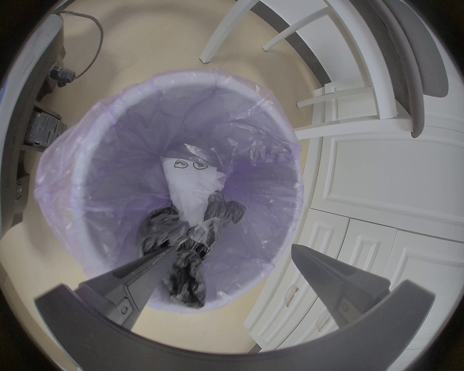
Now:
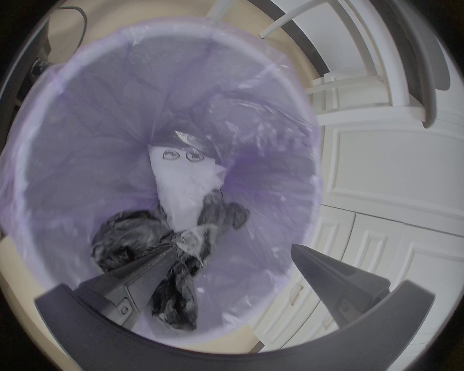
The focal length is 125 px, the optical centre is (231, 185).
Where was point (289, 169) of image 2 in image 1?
[276, 177]
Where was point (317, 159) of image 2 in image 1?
[298, 169]
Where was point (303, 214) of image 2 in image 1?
[287, 214]
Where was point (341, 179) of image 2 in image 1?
[336, 186]
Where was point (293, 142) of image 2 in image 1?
[278, 156]
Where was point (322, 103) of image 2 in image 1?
[322, 114]
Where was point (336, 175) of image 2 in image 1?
[332, 182]
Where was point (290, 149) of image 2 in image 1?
[276, 161]
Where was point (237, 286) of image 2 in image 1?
[231, 270]
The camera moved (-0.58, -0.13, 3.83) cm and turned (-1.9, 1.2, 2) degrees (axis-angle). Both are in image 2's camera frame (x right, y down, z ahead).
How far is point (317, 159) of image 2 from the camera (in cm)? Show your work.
In image 1: (298, 169)
Lens distortion: too large to triangulate
Depth ≈ 11.3 cm
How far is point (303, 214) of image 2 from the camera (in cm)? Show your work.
In image 1: (287, 214)
Lens distortion: too large to triangulate
Depth ≈ 13.1 cm
